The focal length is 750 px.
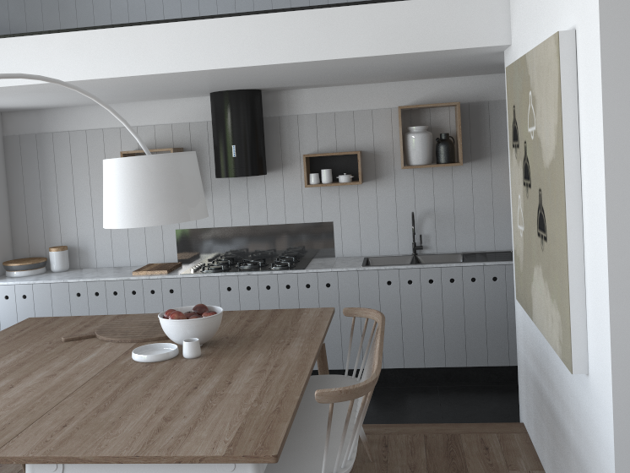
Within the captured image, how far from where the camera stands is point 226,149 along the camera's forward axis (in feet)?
18.9

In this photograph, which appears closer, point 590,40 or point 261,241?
point 590,40

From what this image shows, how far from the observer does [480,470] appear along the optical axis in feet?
12.6

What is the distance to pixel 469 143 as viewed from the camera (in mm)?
5959

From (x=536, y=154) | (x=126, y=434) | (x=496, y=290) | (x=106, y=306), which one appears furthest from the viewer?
(x=106, y=306)

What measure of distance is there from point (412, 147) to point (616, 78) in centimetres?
347

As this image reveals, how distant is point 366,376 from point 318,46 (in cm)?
183

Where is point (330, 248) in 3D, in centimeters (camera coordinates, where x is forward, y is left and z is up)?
(619, -13, -10)

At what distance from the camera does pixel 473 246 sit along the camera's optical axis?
19.9 ft

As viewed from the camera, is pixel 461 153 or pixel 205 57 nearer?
pixel 205 57

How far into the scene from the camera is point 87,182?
636cm

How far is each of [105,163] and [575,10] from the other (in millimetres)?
1902

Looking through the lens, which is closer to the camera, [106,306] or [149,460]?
[149,460]

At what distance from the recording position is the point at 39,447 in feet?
8.06

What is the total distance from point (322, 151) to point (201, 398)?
11.6 feet

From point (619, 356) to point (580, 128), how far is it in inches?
30.7

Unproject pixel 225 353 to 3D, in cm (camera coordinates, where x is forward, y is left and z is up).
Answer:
(346, 41, -54)

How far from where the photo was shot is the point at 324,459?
9.10 feet

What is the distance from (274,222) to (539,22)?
133 inches

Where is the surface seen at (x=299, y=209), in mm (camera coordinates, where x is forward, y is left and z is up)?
(6179, 131, 222)

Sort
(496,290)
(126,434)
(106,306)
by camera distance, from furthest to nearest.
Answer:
(106,306)
(496,290)
(126,434)

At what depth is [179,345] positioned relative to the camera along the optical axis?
12.0 feet

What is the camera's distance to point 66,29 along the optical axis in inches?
168
